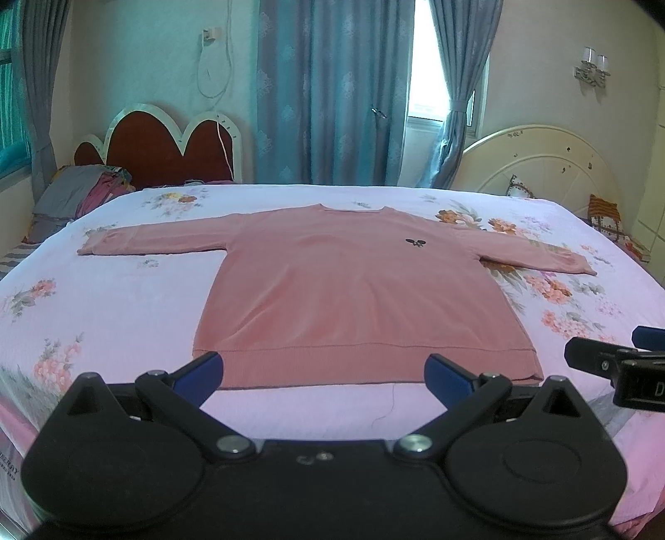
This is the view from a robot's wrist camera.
How far does the floral bedsheet at (125, 308) sit from the small dark emblem at (415, 242)? Answer in cm. Round it. Leave out the unit.
56
The small dark emblem at (415, 242): less than 150 centimetres from camera?
Yes.
Please give distance of the point at (301, 473) from the point at (122, 172). Answer in cm. Round it. Leave out the unit.
220
What's the depth of the floral bedsheet at (125, 308) in this frame? Answer in cm. Round it. Leave out the unit.
36
